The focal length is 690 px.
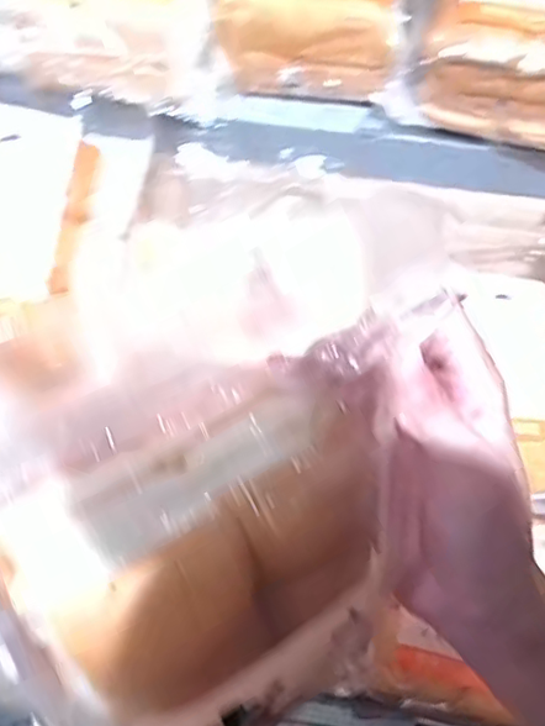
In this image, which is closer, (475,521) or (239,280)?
(475,521)

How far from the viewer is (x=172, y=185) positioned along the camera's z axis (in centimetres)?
65.2

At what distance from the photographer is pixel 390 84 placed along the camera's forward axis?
565 millimetres

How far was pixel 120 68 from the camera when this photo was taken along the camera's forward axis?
1.810ft

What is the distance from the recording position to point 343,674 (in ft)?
1.70

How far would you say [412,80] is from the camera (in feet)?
1.84

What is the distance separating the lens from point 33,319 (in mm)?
477

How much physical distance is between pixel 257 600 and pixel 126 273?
34.9 centimetres

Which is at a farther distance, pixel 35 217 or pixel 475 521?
pixel 35 217

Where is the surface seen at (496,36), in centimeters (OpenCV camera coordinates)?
(16.6, -24.0, 52.2)

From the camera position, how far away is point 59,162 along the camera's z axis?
0.47 m

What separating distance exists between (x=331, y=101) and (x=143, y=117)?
16.2 cm

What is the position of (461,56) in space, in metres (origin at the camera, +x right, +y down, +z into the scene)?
(0.144, -0.232, 0.537)

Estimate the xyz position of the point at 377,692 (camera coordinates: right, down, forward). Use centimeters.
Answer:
(7.9, 24.6, 50.2)

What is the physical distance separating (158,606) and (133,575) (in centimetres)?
1.4

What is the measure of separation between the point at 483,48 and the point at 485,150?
0.274ft

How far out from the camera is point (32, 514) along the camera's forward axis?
9.84 inches

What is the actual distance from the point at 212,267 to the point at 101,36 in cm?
19.4

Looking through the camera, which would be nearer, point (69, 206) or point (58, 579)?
point (58, 579)

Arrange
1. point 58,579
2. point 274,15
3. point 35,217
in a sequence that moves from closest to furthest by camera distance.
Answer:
point 58,579 → point 35,217 → point 274,15

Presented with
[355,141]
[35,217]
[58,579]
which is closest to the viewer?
[58,579]

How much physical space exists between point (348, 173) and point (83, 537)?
1.574 ft

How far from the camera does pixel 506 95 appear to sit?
537 millimetres
